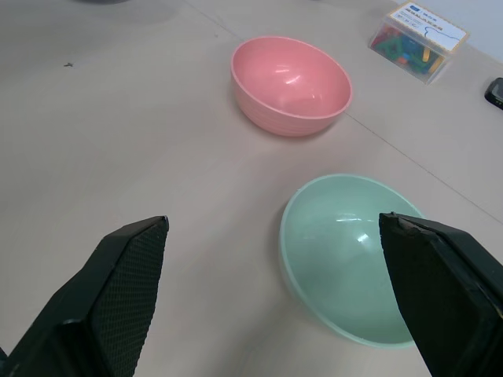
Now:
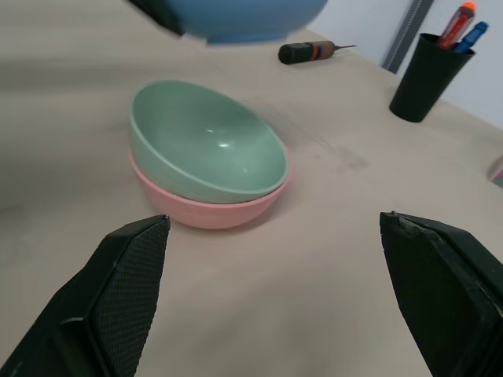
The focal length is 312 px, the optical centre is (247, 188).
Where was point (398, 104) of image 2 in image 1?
out of view
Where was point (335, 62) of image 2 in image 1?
out of view
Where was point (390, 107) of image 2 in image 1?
out of view
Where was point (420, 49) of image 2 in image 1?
out of view
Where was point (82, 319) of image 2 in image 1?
on the gripper
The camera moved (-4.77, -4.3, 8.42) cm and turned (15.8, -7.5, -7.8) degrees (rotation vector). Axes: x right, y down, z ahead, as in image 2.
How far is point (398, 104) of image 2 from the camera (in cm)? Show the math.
Same point in image 1: out of view, so can't triangulate
Depth by eye ≈ 50.9 cm
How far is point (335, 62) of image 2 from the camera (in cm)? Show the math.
Same point in image 1: out of view, so can't triangulate
Depth by eye ≈ 66.8 cm
